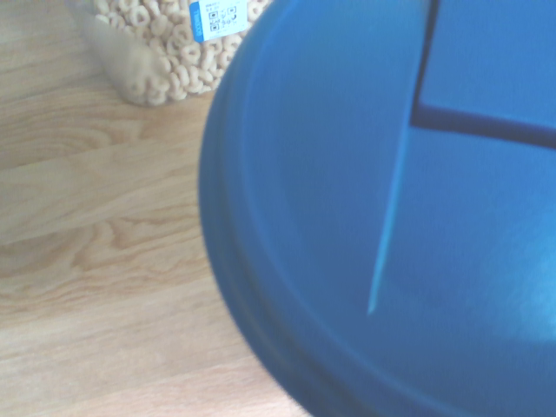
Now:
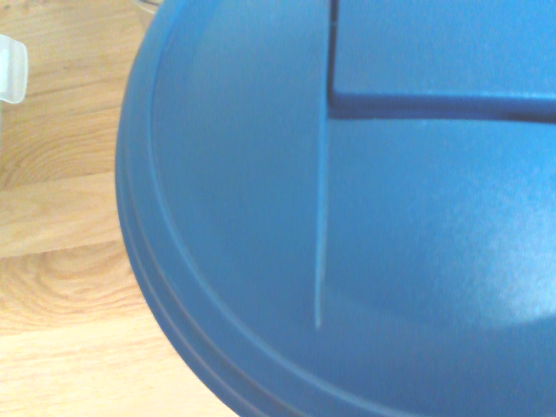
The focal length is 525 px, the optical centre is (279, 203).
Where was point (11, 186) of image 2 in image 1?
out of view
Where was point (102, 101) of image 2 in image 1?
[32, 87]
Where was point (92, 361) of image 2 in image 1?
[41, 361]
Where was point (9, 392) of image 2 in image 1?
out of view
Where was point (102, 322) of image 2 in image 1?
[48, 319]
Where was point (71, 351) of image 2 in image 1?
[17, 352]
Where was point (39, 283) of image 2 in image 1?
out of view
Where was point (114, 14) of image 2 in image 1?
out of view
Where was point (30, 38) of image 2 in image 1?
out of view
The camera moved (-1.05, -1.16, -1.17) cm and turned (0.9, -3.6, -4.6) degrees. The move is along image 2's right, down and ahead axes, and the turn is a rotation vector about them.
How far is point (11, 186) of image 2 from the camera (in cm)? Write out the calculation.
Match in image 1: out of view, so can't triangulate
Depth ≈ 36.2 cm
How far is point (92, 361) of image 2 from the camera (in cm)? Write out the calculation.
Match in image 1: (41, 361)
Lens distortion: small
With the camera's turn undone = (41, 361) rotated by (-0.9, 3.6, 4.6) degrees = (67, 348)
Parallax in x = 67 − 92 = -25 px
Pixels from centre = 67 − 279 = -212 px
Depth = (focal length × move right − pixels from centre × move ahead) / parallax = (525 × (-1.05) − (-212) × (-1.17)) / (-25) = (-551.25 − 248.04) / (-25) = -799.29 / (-25) = 32.0 cm
